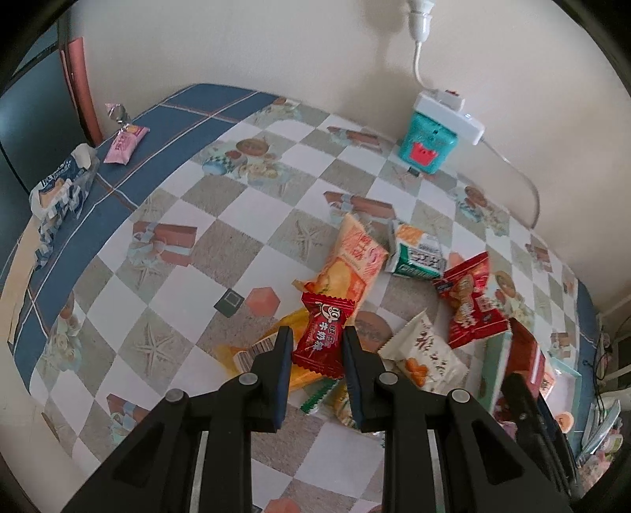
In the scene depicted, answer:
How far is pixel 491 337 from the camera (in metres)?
0.231

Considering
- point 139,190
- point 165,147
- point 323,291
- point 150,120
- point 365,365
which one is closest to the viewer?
point 365,365

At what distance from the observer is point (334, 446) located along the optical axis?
171 mm

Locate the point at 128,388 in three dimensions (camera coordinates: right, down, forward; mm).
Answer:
(-176, 111, 158)

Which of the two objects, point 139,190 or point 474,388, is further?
point 139,190

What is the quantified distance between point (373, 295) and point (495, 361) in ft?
0.544

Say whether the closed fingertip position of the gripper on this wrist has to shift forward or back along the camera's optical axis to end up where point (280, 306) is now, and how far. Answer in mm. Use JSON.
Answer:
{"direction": "forward", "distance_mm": 93}

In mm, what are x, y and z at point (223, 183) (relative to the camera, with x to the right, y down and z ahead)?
(-116, -113, 281)

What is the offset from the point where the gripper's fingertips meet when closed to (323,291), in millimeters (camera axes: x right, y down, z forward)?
(8, -18, 72)

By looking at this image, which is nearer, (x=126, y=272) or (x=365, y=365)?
(x=365, y=365)

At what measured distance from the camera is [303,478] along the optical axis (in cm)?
15.3

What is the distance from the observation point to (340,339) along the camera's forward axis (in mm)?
115

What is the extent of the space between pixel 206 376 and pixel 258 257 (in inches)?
5.02

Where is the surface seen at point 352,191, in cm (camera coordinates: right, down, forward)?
(5.0, -10.5, 30.5)

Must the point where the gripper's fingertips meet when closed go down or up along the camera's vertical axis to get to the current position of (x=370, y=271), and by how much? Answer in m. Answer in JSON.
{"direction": "up", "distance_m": 0.035}

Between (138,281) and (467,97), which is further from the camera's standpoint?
(467,97)

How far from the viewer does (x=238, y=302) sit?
218mm

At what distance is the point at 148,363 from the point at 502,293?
44.0 cm

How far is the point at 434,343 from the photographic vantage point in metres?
0.208

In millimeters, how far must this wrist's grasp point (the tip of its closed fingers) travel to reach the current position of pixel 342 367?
28

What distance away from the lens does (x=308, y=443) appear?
170 millimetres

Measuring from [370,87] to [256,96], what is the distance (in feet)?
0.795

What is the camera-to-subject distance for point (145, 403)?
15.7cm

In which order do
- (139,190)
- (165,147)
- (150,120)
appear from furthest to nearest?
(150,120), (165,147), (139,190)

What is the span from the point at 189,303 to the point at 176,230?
0.091 m

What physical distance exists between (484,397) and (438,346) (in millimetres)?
91

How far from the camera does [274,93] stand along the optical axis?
41.9 cm
